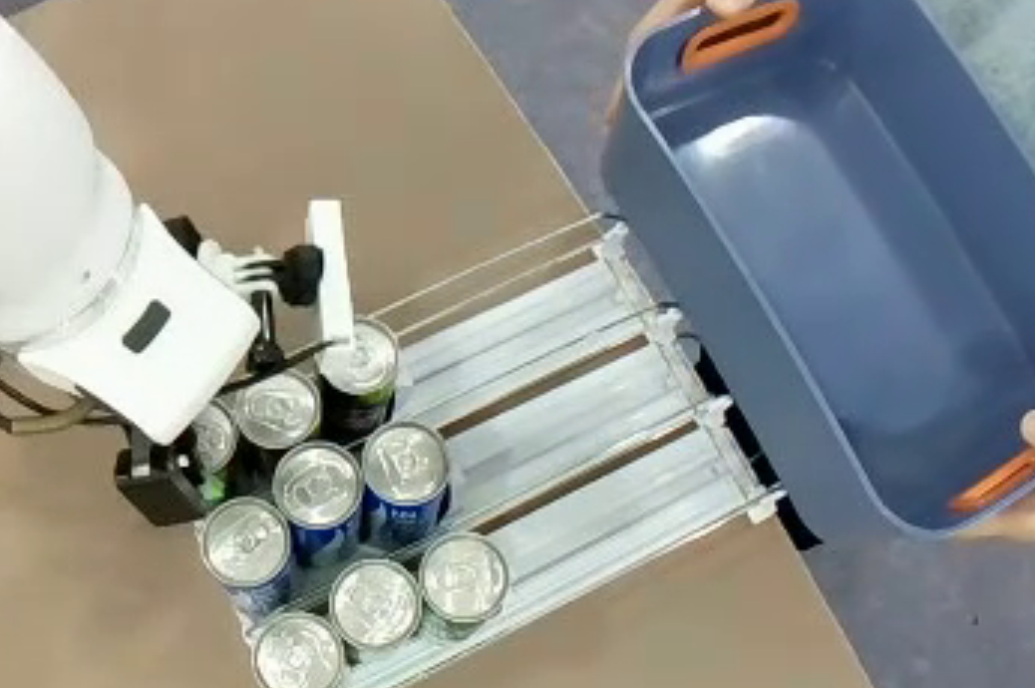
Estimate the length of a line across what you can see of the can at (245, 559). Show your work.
Physical size ≈ 4.9 cm
Endpoints: (216, 579), (288, 531)
Size in pixels = sqrt((288 - 216)^2 + (579 - 531)^2) = 87 px
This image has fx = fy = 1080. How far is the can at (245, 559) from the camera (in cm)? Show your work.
Distance = focal length * physical size / size in pixels = 1080 * 4.9 / 87 = 60.8 cm
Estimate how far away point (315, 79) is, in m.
0.853
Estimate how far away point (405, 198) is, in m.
0.824
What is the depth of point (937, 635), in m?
1.664
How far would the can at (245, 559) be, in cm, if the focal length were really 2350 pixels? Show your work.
Distance = focal length * physical size / size in pixels = 2350 * 4.9 / 87 = 132.4 cm
